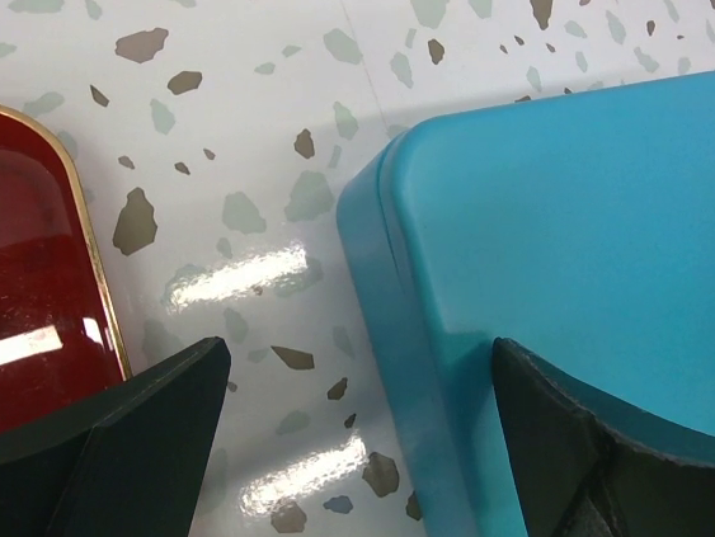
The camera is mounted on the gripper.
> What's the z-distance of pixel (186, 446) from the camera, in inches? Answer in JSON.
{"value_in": 4.6}
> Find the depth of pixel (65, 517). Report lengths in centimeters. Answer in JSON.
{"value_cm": 7.4}
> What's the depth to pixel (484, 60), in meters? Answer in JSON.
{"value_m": 0.241}
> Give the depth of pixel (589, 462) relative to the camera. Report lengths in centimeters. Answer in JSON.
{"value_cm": 7.9}
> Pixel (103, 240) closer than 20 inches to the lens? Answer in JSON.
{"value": true}
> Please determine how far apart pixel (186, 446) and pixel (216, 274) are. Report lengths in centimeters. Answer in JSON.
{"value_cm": 8.7}
